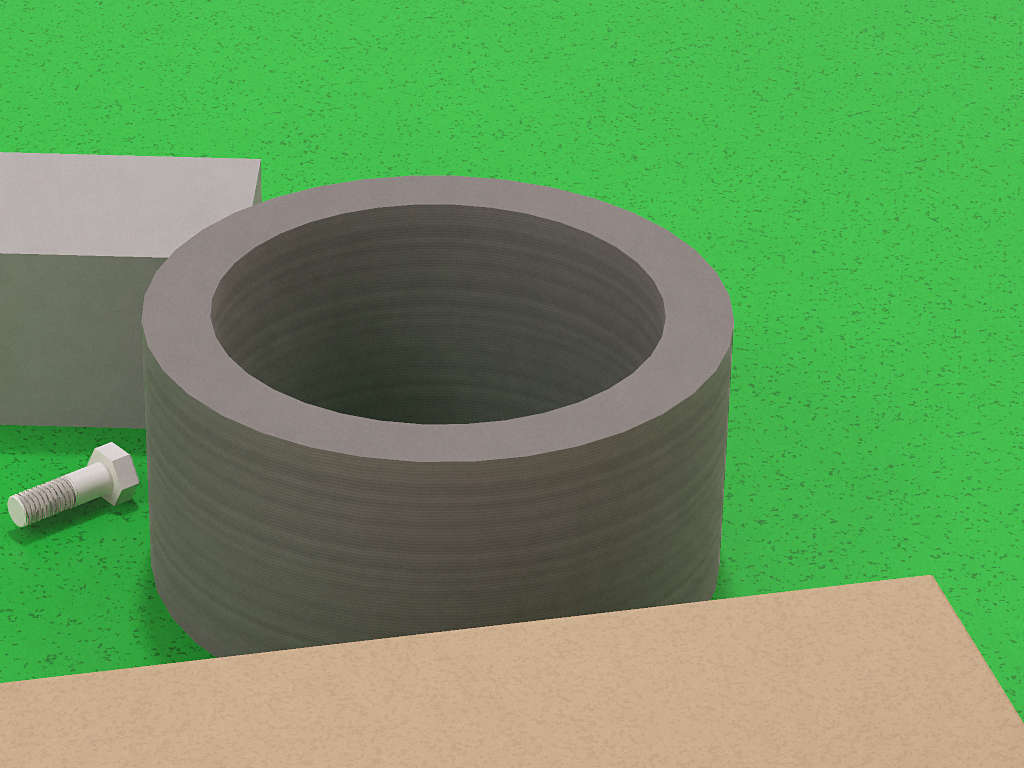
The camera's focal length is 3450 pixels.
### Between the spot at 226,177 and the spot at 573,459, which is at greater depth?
The spot at 226,177 is further away.

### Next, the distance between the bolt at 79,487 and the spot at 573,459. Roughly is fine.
That's roughly 11 cm.

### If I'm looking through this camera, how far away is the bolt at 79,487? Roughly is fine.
60 cm, roughly.

